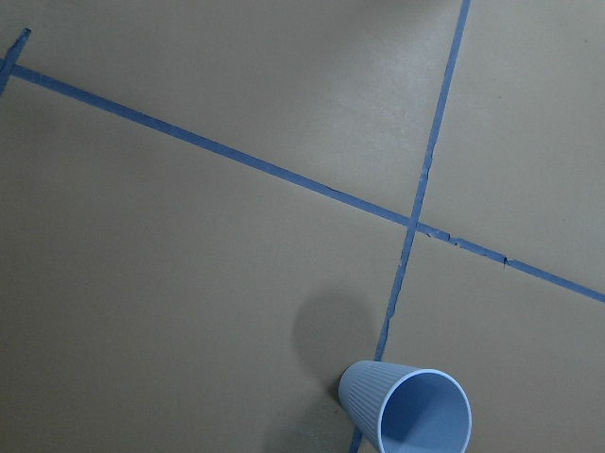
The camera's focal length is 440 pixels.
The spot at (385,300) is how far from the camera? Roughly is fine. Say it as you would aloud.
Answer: Four hundred fifty-one millimetres
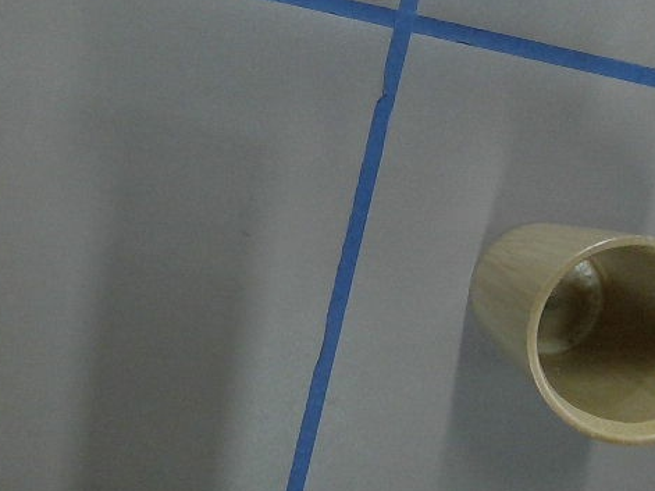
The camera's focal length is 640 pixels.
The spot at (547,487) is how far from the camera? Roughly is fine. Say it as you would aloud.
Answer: Three hundred eighty millimetres
